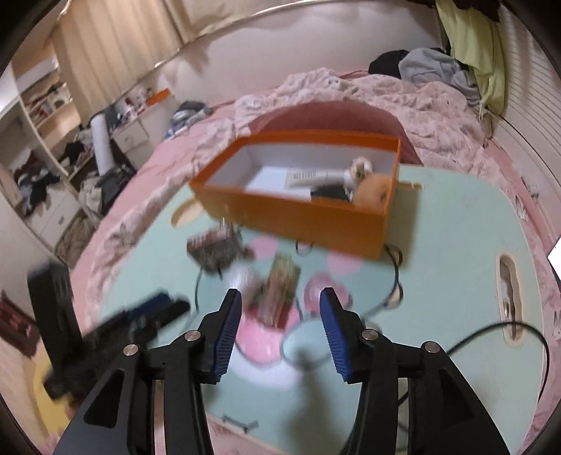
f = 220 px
| sensor-to-pixel (x=459, y=252) distance | 16.4 centimetres |
| the orange box @ (x=297, y=217) z distance from camera | 19.7 centimetres |
